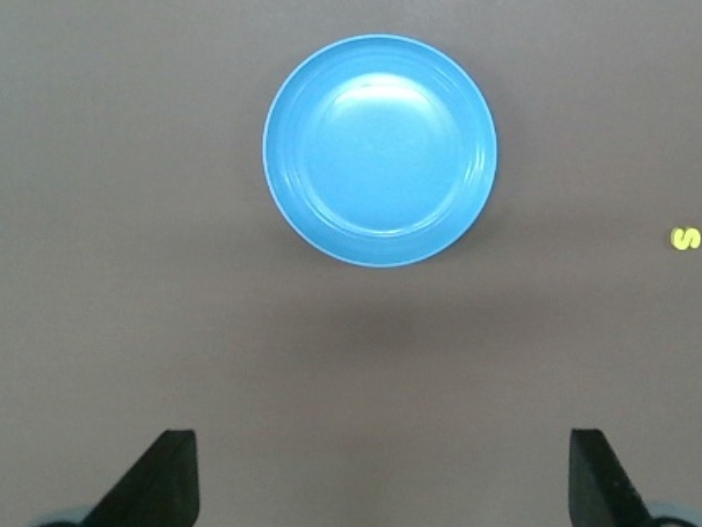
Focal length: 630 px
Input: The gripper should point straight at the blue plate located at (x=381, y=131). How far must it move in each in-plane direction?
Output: left: 28 mm / up: 90 mm
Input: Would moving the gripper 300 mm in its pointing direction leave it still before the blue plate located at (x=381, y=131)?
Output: yes
